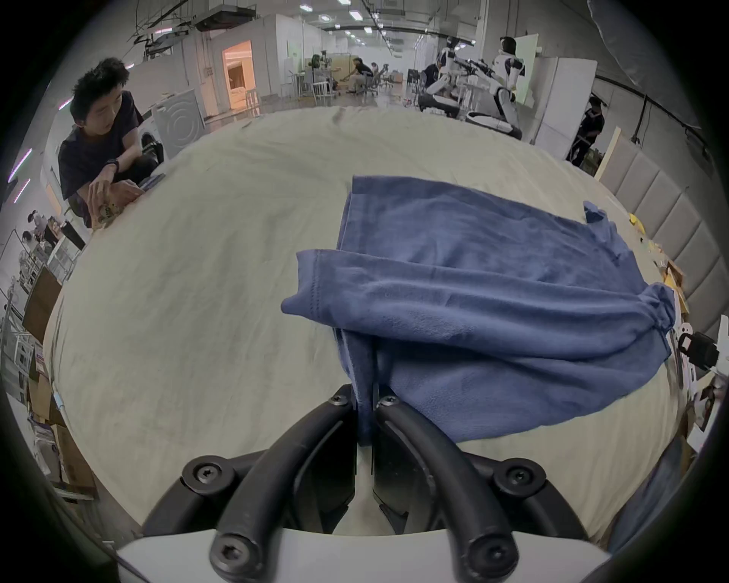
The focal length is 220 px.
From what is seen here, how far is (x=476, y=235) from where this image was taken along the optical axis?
7.47 inches

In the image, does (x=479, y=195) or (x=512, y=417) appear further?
(x=479, y=195)

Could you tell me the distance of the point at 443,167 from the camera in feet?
1.016

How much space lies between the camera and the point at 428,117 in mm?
586

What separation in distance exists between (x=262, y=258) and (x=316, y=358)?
0.360 ft

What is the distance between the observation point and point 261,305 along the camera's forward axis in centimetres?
16.0

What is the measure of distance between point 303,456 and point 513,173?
543 mm

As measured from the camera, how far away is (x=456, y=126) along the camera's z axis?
0.548 m

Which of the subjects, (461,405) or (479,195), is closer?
(461,405)

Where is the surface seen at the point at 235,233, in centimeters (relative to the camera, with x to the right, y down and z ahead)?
(-14.5, -6.6, 20.8)

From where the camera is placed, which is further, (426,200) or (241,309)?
(426,200)

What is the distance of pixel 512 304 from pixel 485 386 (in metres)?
0.058

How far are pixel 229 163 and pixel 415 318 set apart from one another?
1.526ft

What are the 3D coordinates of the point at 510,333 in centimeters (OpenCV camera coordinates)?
(9.4, 2.7, 11.8)

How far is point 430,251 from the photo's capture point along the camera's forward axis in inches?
6.86

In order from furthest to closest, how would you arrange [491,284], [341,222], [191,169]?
[191,169] → [341,222] → [491,284]

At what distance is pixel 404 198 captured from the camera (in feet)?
0.721

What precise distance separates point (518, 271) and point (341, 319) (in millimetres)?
164

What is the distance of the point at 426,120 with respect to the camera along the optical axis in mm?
551

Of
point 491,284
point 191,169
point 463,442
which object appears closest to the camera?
point 463,442

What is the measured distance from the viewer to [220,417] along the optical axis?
0.111 m

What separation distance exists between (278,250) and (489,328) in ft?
0.612

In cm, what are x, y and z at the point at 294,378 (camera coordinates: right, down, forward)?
(-4.7, 5.7, 13.1)
